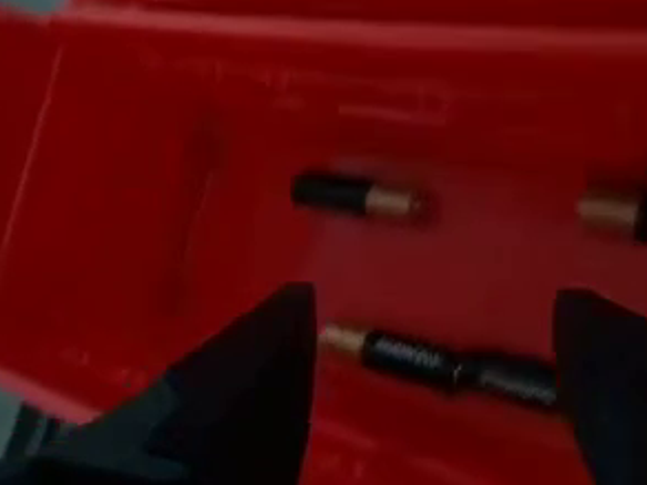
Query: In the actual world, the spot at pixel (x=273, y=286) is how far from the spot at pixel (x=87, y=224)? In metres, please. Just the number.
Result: 0.068
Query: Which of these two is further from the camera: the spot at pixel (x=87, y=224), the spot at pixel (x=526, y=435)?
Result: spot at pixel (x=87, y=224)
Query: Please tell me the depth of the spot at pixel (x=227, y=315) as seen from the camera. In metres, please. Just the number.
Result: 0.276
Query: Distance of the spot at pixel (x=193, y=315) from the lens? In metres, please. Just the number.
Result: 0.285
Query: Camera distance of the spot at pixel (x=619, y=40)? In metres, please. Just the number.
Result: 0.124
